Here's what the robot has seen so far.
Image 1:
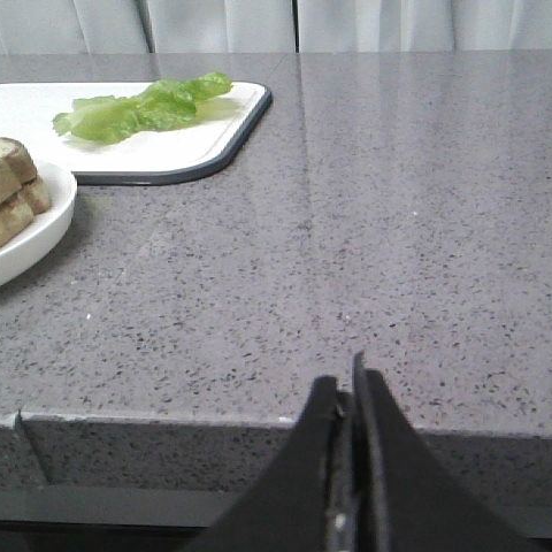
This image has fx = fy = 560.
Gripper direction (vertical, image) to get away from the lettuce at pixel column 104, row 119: down.
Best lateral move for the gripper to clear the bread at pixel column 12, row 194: right.
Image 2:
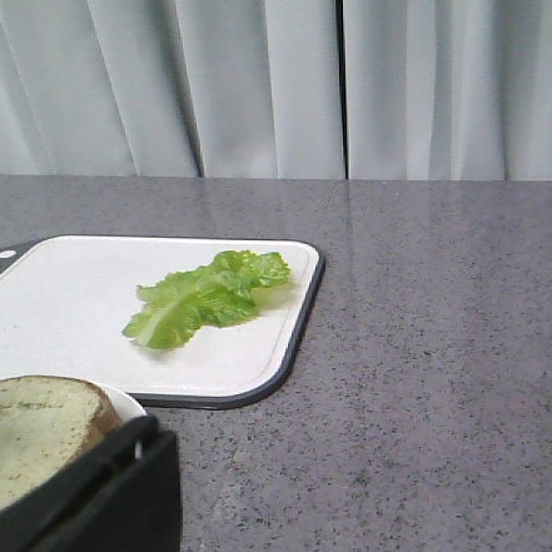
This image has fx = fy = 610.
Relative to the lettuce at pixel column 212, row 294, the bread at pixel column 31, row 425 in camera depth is closer.
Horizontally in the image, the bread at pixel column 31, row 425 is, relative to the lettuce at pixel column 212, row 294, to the left.
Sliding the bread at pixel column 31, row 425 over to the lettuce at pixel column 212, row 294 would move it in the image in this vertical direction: up.
